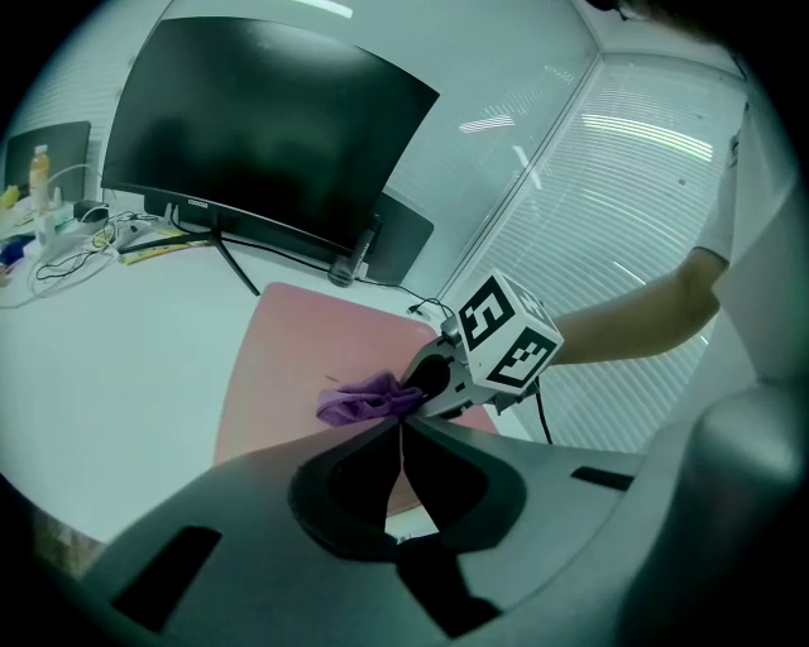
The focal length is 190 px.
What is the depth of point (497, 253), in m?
0.640
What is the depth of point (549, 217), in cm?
48.7
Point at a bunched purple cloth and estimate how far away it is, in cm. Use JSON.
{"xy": [368, 399], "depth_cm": 19.7}
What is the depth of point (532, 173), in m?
0.523
